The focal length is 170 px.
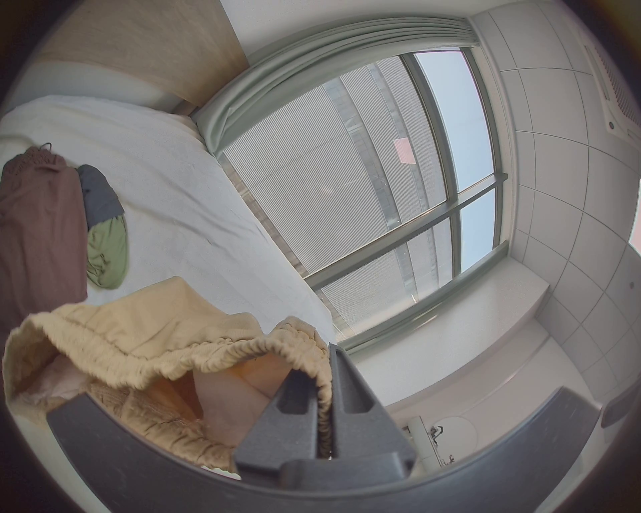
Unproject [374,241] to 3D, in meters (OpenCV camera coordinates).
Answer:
(0.506, -0.143, 1.556)

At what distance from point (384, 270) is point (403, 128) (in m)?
1.277

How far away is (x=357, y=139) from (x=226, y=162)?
958mm

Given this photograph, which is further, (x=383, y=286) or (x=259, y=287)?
(x=383, y=286)

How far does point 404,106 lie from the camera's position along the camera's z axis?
1.012m

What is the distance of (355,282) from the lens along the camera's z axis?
1644mm

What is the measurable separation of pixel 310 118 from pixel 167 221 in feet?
3.637

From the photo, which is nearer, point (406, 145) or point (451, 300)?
point (406, 145)

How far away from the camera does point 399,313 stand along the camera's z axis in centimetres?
184.0

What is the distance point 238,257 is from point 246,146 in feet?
2.764

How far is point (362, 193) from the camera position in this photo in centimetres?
133.3

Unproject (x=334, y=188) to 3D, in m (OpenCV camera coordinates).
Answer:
(0.113, -0.532, 1.279)

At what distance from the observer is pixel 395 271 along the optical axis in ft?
5.498

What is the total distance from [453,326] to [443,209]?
1325 millimetres

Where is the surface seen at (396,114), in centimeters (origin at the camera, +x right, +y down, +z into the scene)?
(59.6, -111.2, 104.0)

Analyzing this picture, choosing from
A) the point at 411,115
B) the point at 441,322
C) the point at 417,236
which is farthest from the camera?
the point at 441,322

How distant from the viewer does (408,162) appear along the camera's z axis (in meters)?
1.250

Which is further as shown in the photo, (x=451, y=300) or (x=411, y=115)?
(x=451, y=300)

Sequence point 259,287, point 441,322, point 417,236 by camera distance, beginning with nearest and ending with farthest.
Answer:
point 259,287 < point 417,236 < point 441,322

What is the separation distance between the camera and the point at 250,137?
0.989 meters

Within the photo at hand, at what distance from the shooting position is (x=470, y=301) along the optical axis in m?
1.673

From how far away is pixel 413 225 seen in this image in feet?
4.825

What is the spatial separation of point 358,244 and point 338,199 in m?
0.459
